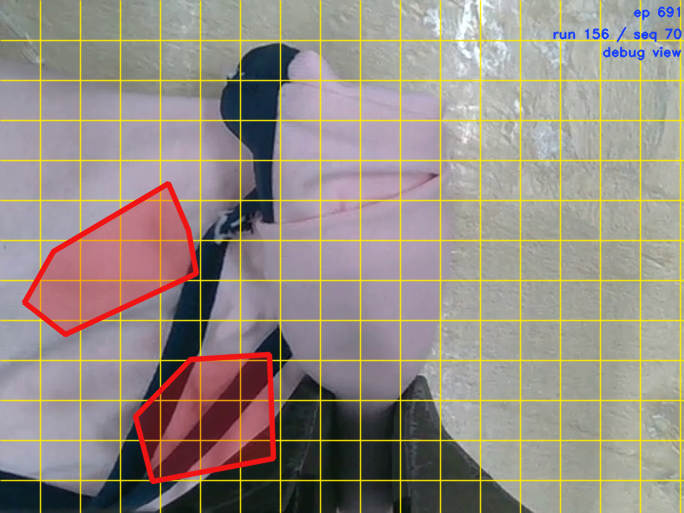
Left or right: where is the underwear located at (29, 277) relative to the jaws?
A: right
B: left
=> B
